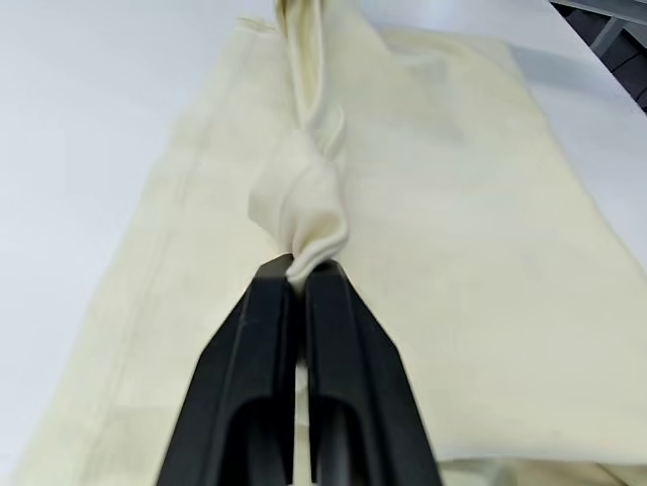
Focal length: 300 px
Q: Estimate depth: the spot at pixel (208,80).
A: 8.7 in
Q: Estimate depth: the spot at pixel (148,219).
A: 5.8 in
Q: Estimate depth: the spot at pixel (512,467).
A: 4.1 in
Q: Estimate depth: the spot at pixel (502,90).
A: 9.4 in
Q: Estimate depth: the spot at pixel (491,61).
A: 10.1 in
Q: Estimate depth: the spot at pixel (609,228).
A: 6.9 in
